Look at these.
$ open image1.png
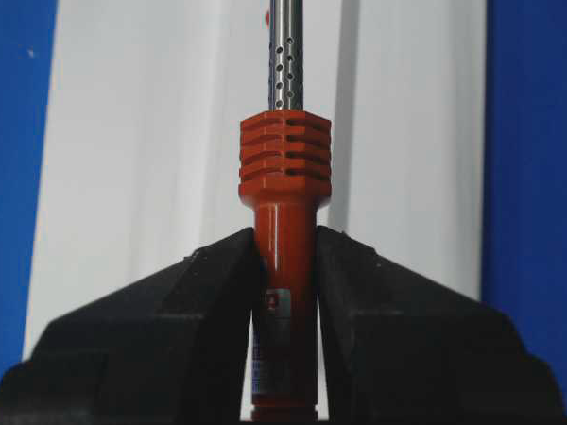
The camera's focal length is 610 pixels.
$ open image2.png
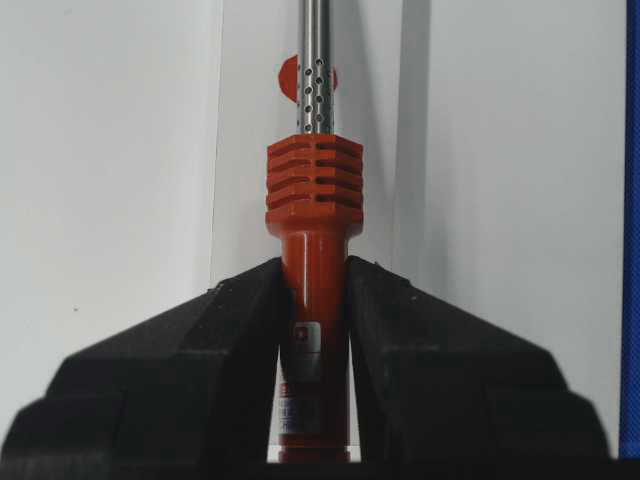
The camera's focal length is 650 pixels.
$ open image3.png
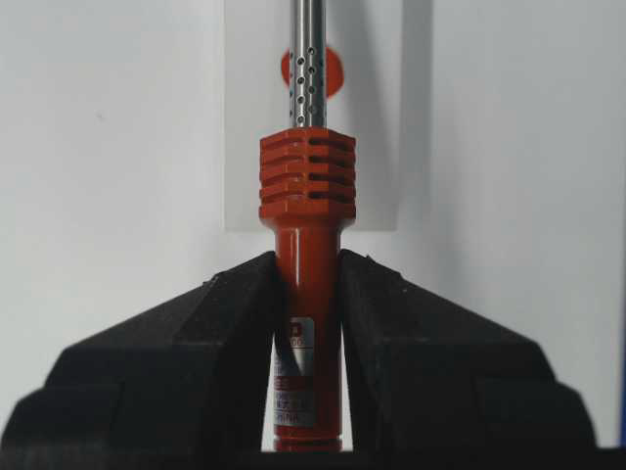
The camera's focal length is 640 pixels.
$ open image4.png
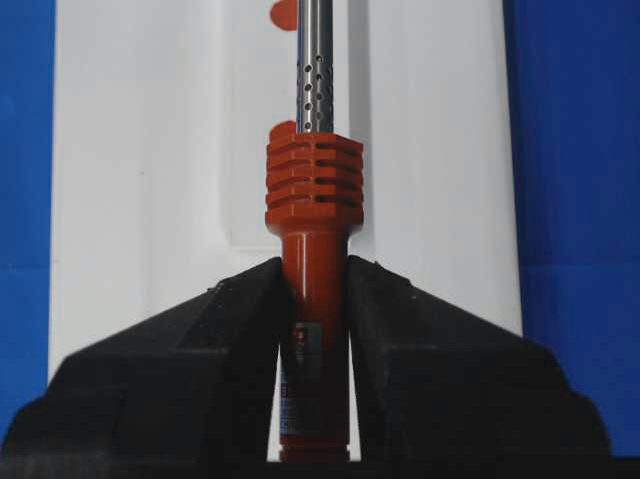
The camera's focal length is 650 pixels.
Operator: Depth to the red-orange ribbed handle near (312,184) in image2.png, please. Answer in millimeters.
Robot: The photo places the red-orange ribbed handle near (312,184) in image2.png at a depth of 145 mm.
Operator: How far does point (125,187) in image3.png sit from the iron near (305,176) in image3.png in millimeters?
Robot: From the iron near (305,176) in image3.png to point (125,187) in image3.png it is 92 mm.
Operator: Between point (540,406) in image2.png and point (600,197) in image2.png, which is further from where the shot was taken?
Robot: Measured from the camera, the farther of point (600,197) in image2.png and point (540,406) in image2.png is point (600,197) in image2.png.
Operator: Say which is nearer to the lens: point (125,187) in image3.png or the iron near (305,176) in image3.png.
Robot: Depth-wise, of point (125,187) in image3.png and the iron near (305,176) in image3.png, the nearer is the iron near (305,176) in image3.png.
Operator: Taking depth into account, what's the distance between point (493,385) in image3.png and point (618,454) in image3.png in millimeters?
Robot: The segment joining point (493,385) in image3.png and point (618,454) in image3.png has a length of 14 mm.
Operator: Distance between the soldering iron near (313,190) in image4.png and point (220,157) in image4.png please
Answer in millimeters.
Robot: As the crow flies, the soldering iron near (313,190) in image4.png to point (220,157) in image4.png is 177 mm.
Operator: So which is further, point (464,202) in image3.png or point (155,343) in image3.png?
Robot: Comparing point (155,343) in image3.png and point (464,202) in image3.png, the more distant object is point (464,202) in image3.png.
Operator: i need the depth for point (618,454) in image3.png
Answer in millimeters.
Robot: Point (618,454) in image3.png sits 66 mm from the camera.
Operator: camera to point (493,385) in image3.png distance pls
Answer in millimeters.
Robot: From where the picture was taken, point (493,385) in image3.png is about 74 mm away.
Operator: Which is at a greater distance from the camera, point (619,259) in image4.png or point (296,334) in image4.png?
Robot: Measured from the camera, the farther of point (619,259) in image4.png and point (296,334) in image4.png is point (619,259) in image4.png.
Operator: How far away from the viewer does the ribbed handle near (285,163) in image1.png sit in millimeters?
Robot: Along the camera's viewing axis, the ribbed handle near (285,163) in image1.png is 146 mm out.
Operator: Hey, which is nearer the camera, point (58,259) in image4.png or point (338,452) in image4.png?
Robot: Measured from the camera, the closer of point (58,259) in image4.png and point (338,452) in image4.png is point (338,452) in image4.png.
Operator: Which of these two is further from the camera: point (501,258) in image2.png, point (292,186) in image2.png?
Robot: Of point (501,258) in image2.png and point (292,186) in image2.png, the one with the larger depth is point (501,258) in image2.png.
